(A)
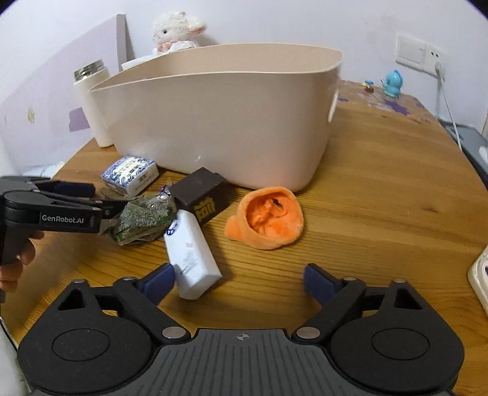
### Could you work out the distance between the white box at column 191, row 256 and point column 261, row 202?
6.7 centimeters.

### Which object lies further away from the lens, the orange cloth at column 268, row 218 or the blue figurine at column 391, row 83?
The blue figurine.

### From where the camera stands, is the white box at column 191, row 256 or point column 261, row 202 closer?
The white box at column 191, row 256.

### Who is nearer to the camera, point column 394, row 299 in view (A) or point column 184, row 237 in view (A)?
Point column 394, row 299 in view (A).

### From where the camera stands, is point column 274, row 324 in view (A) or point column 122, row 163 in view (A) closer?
Point column 274, row 324 in view (A).

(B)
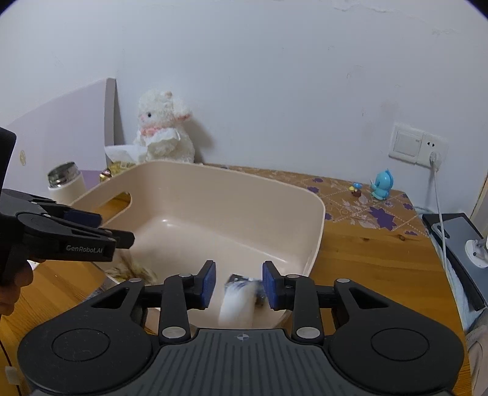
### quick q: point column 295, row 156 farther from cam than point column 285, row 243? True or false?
True.

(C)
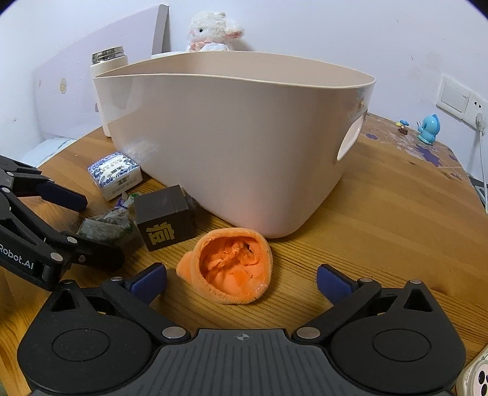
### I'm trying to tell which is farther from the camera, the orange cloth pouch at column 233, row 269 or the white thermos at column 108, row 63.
The white thermos.

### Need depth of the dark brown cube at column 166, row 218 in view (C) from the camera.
14.7 centimeters.

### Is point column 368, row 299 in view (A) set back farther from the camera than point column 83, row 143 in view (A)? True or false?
False.

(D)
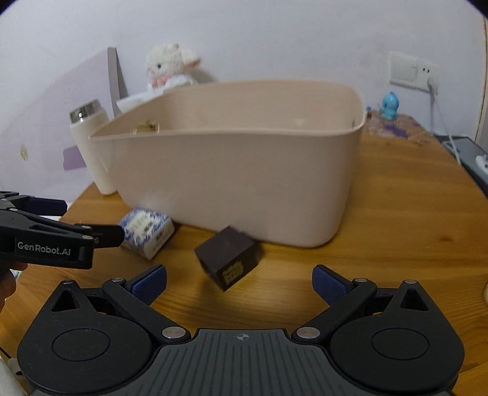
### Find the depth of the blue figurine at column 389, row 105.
40.9 centimeters.

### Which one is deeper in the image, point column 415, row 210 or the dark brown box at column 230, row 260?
Point column 415, row 210.

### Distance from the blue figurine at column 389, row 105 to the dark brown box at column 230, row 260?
51.8 centimeters.

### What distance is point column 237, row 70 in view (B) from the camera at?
45.2 centimeters.

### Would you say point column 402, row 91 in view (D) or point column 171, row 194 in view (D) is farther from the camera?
Point column 402, row 91 in view (D).

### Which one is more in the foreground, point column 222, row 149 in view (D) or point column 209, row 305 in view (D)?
Point column 222, row 149 in view (D).

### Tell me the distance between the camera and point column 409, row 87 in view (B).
35.6 centimeters.

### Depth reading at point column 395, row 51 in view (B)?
32.0 centimeters.

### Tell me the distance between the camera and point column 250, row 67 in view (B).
44.1 centimeters.

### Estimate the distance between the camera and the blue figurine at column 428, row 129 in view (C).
33.5 centimeters.

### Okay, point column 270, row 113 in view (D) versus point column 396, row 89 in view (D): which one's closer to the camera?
Point column 270, row 113 in view (D).

